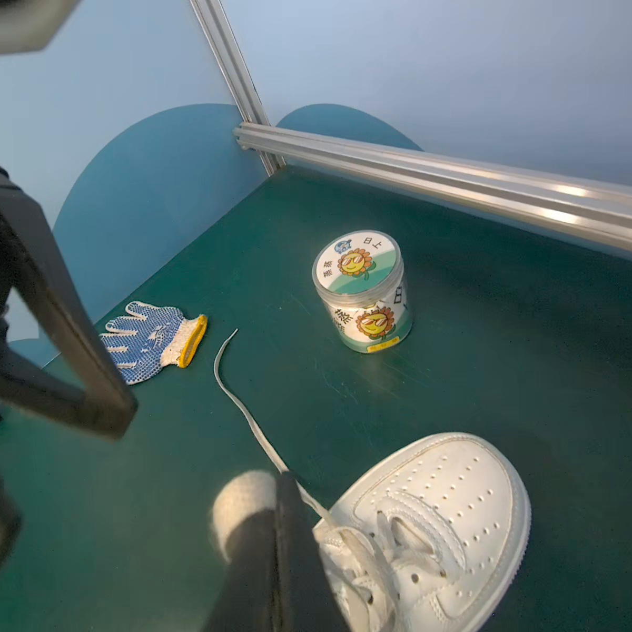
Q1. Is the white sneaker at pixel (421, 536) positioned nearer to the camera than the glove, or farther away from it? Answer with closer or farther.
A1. Closer

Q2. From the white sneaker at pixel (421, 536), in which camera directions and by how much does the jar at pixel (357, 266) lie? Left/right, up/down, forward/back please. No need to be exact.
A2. 3 millimetres left / 147 millimetres up / 129 millimetres forward

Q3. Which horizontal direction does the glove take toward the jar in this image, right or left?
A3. Right

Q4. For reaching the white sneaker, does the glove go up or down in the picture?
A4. Down

